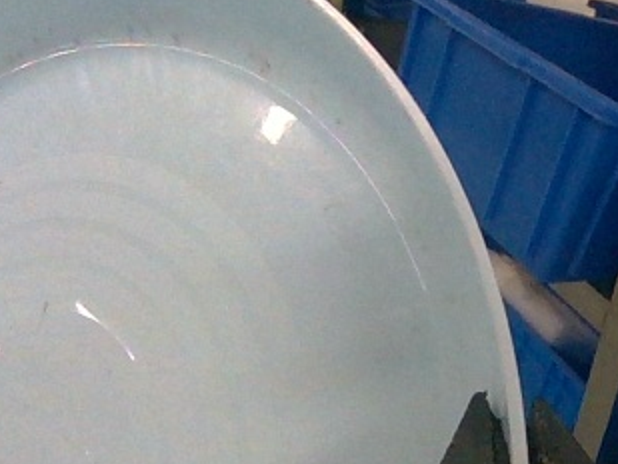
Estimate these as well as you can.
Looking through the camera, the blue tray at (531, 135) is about 687 mm away.
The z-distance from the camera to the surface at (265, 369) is 124 mm.
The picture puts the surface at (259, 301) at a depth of 127 mm.
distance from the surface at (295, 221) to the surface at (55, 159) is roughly 52 mm
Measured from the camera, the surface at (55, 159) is 153 mm away.
